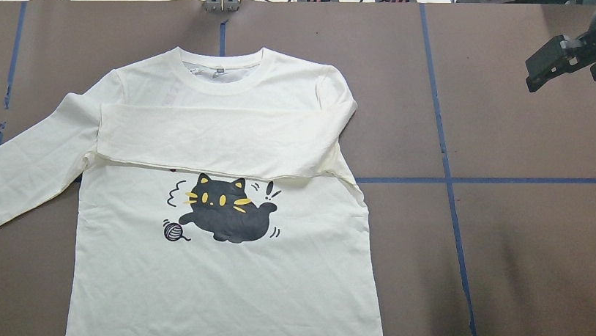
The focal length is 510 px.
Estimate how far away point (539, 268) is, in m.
0.850
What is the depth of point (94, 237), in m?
0.858
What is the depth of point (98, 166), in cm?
89.8
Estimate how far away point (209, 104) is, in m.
0.945
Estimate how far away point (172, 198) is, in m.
0.881
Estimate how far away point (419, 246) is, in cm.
85.9
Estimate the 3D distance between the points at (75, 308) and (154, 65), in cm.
48.3
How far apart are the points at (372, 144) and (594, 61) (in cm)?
36.9
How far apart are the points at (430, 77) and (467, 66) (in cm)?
7.6
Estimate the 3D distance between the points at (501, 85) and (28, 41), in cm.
91.2
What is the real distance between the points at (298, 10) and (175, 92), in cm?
31.3
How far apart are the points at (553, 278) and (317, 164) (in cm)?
43.0
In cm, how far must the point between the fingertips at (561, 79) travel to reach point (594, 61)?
8.8
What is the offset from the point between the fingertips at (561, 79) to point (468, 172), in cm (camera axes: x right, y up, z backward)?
-3.0, -9.7, -20.9
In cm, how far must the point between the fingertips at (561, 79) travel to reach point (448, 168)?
24.2
